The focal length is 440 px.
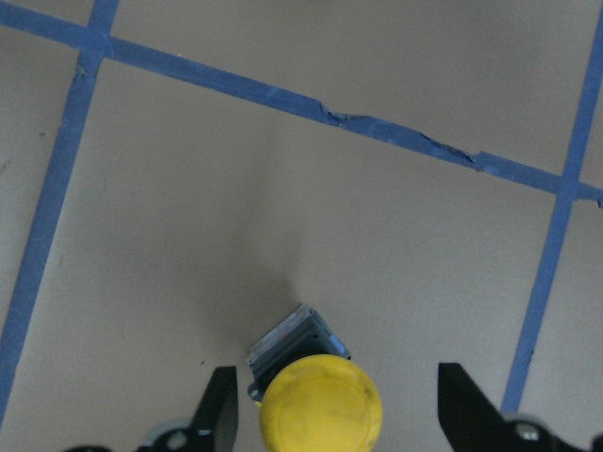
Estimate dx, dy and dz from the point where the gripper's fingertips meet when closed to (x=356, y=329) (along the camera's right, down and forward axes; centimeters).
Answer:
(1.4, -0.8, 5.2)

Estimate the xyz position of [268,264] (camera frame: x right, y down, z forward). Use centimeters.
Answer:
(-1.7, 1.8, 20.6)

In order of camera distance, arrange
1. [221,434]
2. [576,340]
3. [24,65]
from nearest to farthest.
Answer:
[221,434] → [24,65] → [576,340]

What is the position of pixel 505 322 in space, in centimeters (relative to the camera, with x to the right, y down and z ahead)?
(10.2, 4.9, 22.2)

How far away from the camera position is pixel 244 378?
206 millimetres

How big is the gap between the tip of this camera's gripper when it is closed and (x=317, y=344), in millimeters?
19

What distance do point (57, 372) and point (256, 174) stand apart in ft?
0.41

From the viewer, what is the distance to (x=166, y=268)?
201 millimetres

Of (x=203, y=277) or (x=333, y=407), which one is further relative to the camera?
(x=203, y=277)

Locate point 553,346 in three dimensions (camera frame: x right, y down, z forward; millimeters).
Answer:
(129, 62, 225)

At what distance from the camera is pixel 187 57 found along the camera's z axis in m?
0.20

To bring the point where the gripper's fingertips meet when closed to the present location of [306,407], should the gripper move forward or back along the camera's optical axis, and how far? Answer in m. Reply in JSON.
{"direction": "back", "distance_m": 0.022}

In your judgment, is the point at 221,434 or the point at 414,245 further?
the point at 414,245

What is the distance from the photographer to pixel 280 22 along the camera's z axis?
0.670ft

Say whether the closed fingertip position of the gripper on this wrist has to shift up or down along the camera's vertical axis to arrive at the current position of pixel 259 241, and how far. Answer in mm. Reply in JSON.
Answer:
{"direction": "up", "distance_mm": 50}

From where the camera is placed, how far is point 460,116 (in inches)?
8.52

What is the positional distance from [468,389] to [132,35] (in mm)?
196

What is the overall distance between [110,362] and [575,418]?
23.5 centimetres

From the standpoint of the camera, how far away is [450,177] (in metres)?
0.22

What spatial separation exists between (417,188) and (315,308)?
7.7 cm

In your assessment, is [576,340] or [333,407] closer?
[333,407]

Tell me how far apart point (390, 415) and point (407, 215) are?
0.325 feet

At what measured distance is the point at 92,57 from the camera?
194 millimetres

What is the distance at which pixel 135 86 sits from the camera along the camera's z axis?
0.20m

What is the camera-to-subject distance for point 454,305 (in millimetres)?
218

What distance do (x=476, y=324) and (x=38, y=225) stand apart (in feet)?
0.69

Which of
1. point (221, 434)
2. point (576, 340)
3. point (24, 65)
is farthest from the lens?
point (576, 340)
